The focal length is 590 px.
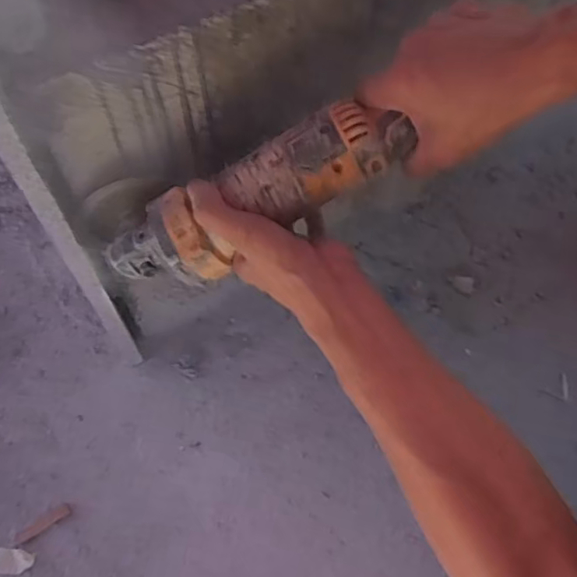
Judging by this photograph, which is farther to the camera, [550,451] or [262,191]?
[550,451]

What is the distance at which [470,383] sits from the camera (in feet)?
2.19

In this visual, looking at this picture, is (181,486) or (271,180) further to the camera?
(181,486)

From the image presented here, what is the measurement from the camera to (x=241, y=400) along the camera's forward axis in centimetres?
66.9

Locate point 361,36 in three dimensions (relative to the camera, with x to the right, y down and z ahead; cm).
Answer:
(6.4, -22.1, 53.4)

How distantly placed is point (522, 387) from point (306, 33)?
439mm

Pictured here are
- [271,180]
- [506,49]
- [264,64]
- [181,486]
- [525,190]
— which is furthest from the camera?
[525,190]

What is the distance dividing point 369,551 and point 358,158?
1.276 feet

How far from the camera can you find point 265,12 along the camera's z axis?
1.517ft

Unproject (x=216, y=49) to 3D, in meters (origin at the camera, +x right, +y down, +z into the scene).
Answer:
(-0.056, -0.185, 0.467)

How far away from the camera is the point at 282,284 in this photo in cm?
43.1

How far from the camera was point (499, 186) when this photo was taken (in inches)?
32.76

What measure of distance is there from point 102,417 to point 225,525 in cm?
19.0

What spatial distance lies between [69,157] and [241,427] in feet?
1.12

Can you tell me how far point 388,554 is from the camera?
581 mm

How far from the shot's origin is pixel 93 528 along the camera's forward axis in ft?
1.98

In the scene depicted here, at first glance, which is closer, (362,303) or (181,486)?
(362,303)

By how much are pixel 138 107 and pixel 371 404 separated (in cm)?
29.2

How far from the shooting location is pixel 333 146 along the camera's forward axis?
442 mm

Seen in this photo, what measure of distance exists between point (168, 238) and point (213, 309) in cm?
26.8

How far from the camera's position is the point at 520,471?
359 mm

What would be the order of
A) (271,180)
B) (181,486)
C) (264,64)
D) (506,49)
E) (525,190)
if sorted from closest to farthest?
(506,49), (271,180), (264,64), (181,486), (525,190)

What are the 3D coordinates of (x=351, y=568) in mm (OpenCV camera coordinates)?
(64, 284, 583)
